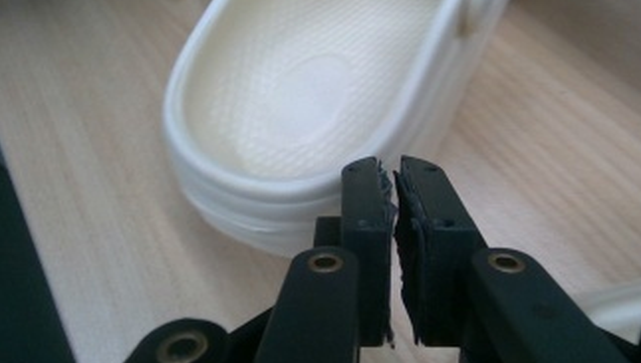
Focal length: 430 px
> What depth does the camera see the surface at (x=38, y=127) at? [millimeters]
195
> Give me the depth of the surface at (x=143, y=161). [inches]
7.1
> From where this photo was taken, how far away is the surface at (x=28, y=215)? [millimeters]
176
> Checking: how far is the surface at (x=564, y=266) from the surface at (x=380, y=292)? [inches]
3.8
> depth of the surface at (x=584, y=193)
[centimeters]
15.3
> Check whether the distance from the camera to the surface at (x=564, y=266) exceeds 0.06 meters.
yep
